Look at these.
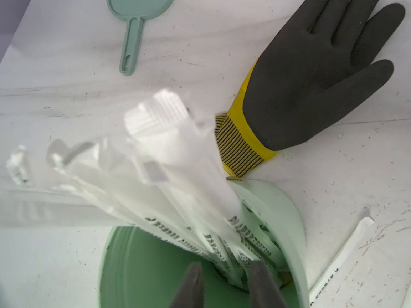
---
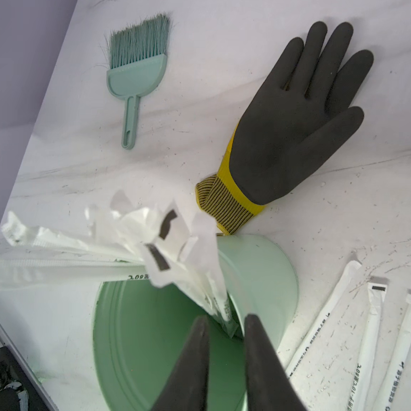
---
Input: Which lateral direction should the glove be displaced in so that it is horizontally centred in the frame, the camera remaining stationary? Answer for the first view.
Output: left
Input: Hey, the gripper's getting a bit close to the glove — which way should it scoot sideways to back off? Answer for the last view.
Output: left
